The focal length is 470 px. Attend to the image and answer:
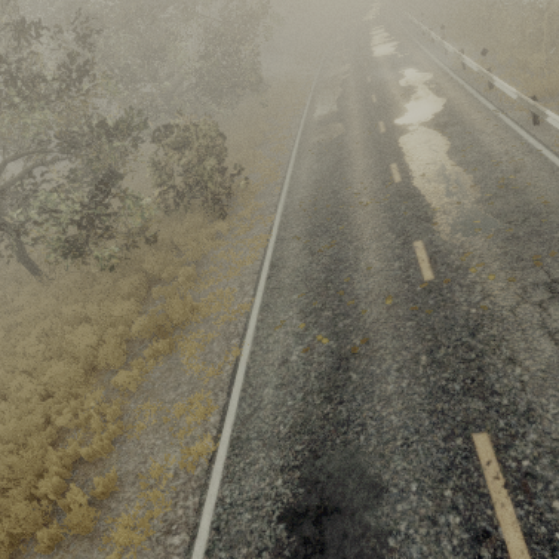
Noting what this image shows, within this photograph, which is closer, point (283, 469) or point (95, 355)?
point (283, 469)

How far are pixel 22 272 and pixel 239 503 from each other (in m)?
15.5

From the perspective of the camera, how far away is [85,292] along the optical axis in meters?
14.2

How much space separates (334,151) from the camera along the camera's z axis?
17.4 meters

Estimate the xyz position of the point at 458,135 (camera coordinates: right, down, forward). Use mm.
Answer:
(5548, -4431, 14465)

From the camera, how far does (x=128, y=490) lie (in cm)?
741

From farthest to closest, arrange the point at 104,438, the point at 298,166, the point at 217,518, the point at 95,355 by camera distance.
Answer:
the point at 298,166, the point at 95,355, the point at 104,438, the point at 217,518

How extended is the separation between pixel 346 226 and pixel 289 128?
45.9 ft

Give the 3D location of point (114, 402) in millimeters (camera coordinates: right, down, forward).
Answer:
(-3199, 2405, 9369)

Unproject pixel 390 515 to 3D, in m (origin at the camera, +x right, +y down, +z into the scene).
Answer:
(1.26, 2.65, 5.28)

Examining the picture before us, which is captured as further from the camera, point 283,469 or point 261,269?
point 261,269

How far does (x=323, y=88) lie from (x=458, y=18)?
9232 mm

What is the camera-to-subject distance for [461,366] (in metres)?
6.68

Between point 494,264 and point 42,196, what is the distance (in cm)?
1264

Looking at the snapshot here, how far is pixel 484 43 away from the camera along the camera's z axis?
78.5ft

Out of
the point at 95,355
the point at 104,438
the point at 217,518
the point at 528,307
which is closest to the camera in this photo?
the point at 217,518

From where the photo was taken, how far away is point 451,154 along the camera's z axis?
43.8 feet

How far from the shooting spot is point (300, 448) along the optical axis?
658cm

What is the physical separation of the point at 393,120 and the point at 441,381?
13.8 m

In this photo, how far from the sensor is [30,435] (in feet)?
32.2

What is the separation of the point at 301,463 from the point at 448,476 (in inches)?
75.5

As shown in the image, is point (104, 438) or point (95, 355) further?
point (95, 355)

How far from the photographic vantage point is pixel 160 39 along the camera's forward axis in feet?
75.0
